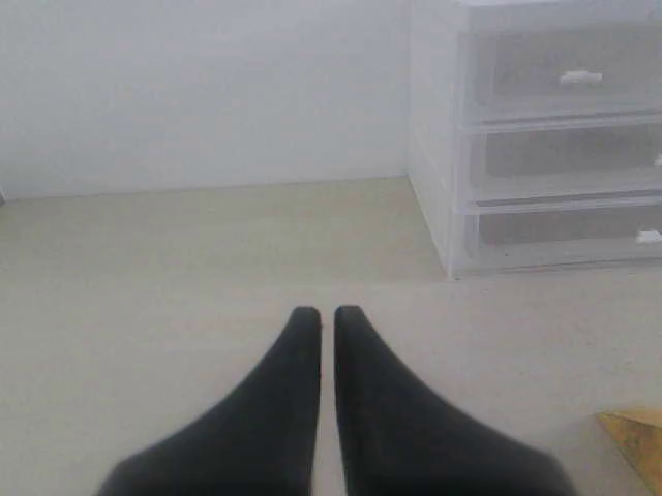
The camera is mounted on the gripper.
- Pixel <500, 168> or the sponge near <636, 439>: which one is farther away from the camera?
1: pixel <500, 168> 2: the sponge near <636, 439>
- 1
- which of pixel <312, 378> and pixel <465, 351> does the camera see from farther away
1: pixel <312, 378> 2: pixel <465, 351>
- 2
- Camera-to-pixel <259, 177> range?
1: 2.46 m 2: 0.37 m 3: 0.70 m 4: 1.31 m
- 3
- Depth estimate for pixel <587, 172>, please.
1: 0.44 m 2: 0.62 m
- 1
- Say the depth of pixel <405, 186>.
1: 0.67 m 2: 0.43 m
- 1
